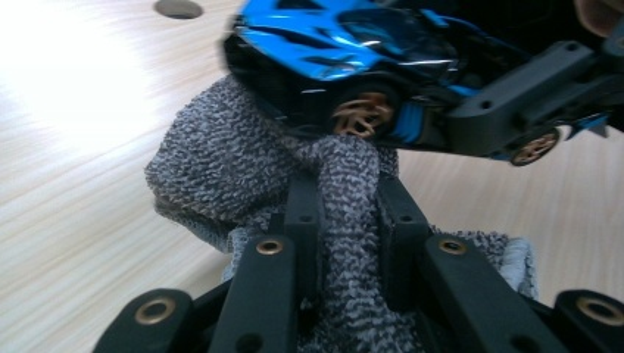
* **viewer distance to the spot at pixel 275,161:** 10 centimetres
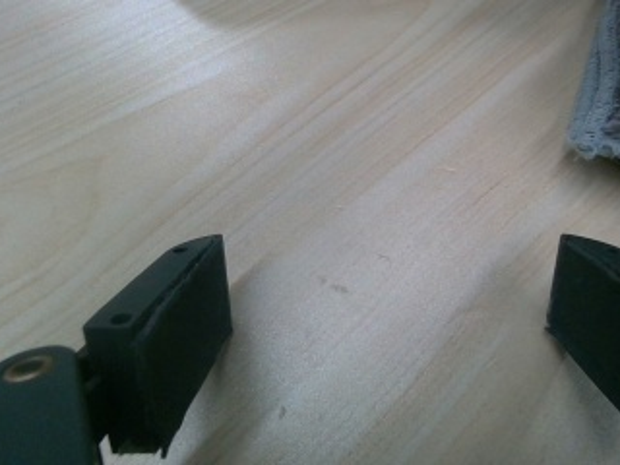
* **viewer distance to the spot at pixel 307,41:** 16 centimetres
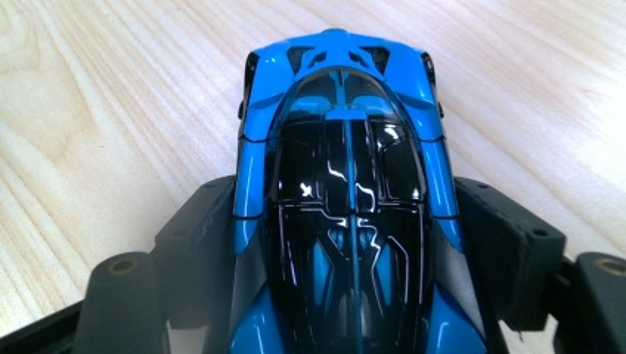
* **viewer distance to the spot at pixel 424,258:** 7 centimetres
